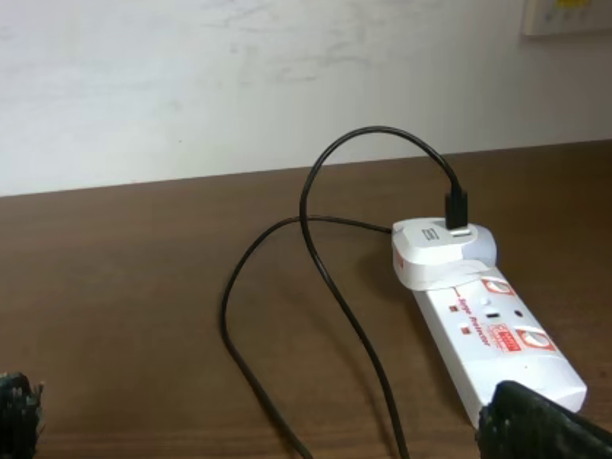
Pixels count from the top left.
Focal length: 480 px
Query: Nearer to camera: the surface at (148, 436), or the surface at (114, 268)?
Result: The surface at (148, 436)
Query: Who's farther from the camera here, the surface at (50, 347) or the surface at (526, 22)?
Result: The surface at (526, 22)
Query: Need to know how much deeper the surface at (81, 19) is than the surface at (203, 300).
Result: 4 inches
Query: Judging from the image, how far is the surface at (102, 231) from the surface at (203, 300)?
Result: 7 inches
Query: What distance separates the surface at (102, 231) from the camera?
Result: 20 inches
